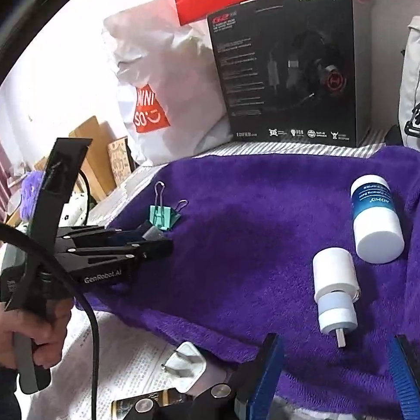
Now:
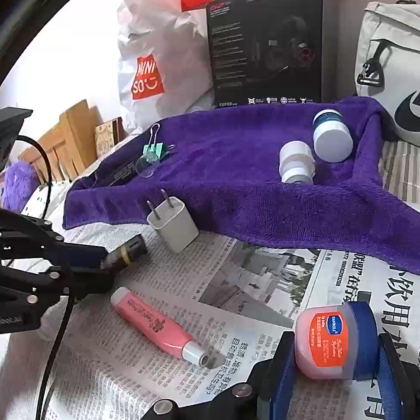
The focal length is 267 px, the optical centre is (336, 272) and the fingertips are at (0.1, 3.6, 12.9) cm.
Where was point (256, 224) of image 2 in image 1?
[292, 386]
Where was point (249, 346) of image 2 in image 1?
out of view
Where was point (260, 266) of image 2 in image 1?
out of view
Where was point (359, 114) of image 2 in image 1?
[407, 178]
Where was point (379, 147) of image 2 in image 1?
out of view
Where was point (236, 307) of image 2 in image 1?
out of view
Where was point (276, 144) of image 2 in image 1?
[306, 219]
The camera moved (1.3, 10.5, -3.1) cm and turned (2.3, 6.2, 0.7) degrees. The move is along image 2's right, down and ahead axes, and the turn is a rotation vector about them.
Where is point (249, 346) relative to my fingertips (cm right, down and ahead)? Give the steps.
In image 1: out of view, so can't triangulate
Depth ≈ 12.5 cm
Right of the camera ≈ -4.4 cm
Down from the camera ≈ 3.7 cm
Offset = (right, down, depth) − fingertips = (-4.4, 3.7, 12.5) − (0.1, 3.6, 12.9) = (-4.5, 0.1, -0.4) cm
Between the fingers? maybe
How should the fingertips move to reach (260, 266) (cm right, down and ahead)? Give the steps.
In image 1: out of view, so can't triangulate
Depth ≈ 16.0 cm
Right of the camera ≈ -4.7 cm
Down from the camera ≈ -0.4 cm
Offset = (right, down, depth) − fingertips = (-4.7, -0.4, 16.0) − (0.1, 3.6, 12.9) = (-4.8, -4.0, 3.1) cm
Between the fingers? no
